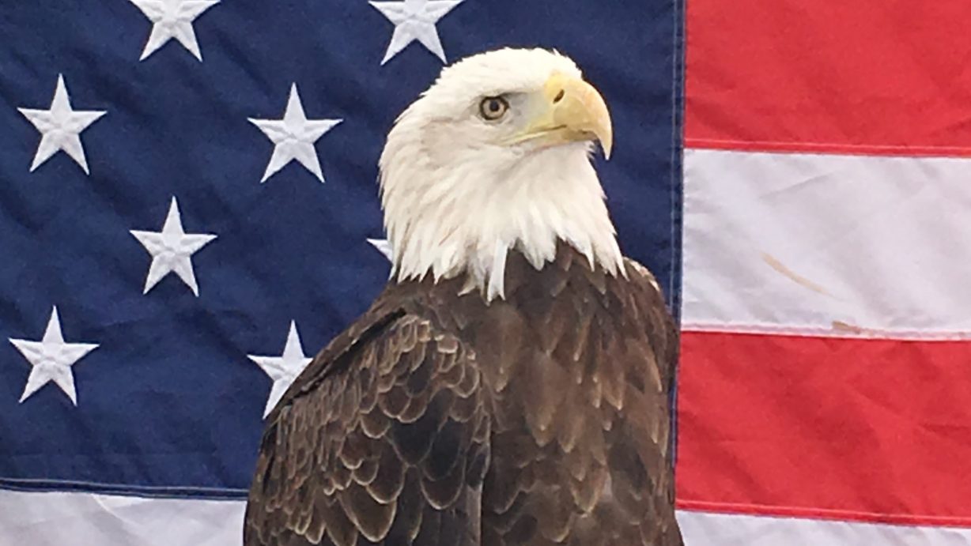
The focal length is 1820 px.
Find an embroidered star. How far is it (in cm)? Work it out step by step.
Position in the image: (60, 127)
Edges: (59, 150), (63, 77)
Size in pixels = √((63 − 59)² + (150 − 77)²) = 73 px
True size ≈ 5.0 cm
Depth = focal length × true size / size in pixels = 1820 × 5.0 / 73 = 124.7 cm
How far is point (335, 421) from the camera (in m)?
0.881
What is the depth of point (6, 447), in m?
1.248
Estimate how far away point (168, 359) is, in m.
1.241
